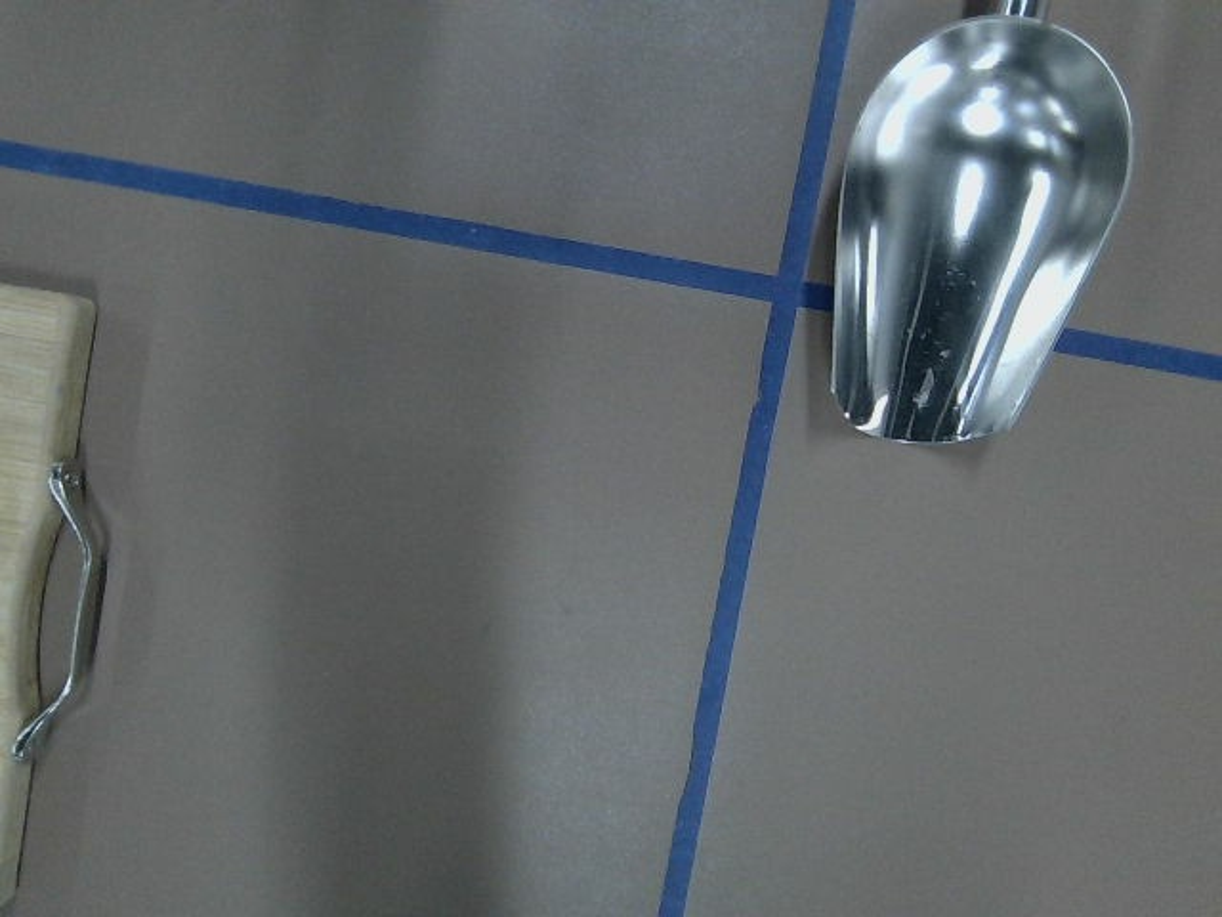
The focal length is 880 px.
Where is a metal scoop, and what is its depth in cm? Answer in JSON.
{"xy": [976, 232], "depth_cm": 31.2}
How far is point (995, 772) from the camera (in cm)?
35.3
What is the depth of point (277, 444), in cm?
34.2
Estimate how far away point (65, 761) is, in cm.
34.8
